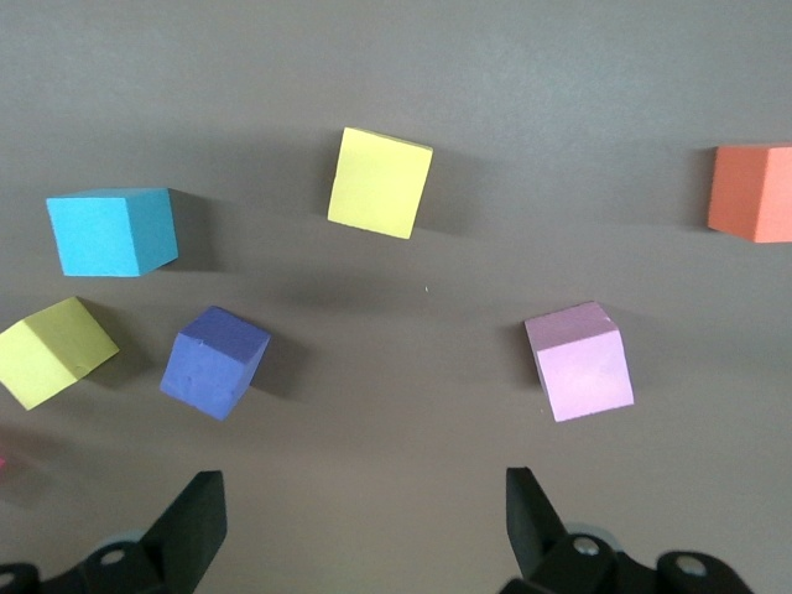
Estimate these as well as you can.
Operator: Express, in the camera's frame, the shift needed to bring the purple block at (576, 340) to the location of the yellow block at (380, 173): left/right, up/down, forward/back. In centimeters, please.
Robot: 13.9 left / 11.1 up / 3.3 back
Operator: Look at the red block at (751, 186): is the light blue cube at (114, 232) to its left or its right in the photo?
Robot: left
Operator: Is the width of the purple block at (576, 340) under 4.4 cm?
Robot: nope
Operator: Up or down in the image: which way must the red block at (751, 186) move to reach the purple block at (576, 340)?
Robot: down
Operator: Robot gripper fingers open to 3 cm: is the yellow block at (380, 173) too wide to fit between them?
Robot: yep
Operator: To land on the purple block at (576, 340), should the light blue cube at (114, 232) move up or down on screen?
Robot: down
